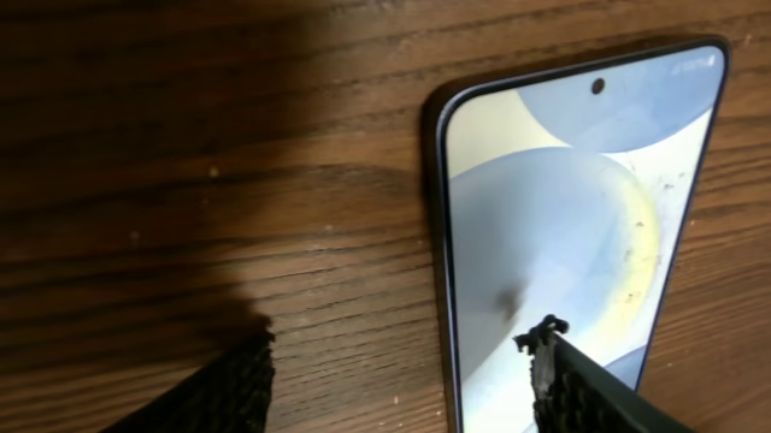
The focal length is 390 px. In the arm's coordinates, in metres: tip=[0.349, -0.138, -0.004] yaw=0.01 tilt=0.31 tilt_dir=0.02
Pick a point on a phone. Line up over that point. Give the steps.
Phone: at (566, 146)
Going straight down, the gripper lands at: (371, 327)
Gap right in the image ~ 0.045 m
Gap up in the image ~ 0.048 m
Image right, in the arm's axes = (cos(yaw), sin(yaw)) = (cos(0.01), sin(0.01)) = (1.000, 0.010)
Image up, in the arm's axes = (-sin(yaw), cos(yaw)) = (-0.010, 1.000)
Move = gap right * image right + gap up * image up = 0.045 * (1.000, 0.010) + 0.048 * (-0.010, 1.000) = (0.045, 0.048) m
Target = tip + move = (0.349, -0.138) + (0.045, 0.048) = (0.394, -0.090) m
Distance to move = sqrt(0.045**2 + 0.048**2) = 0.066 m
Lined up before moving (within 0.02 m)? 0.066 >= 0.02, so no
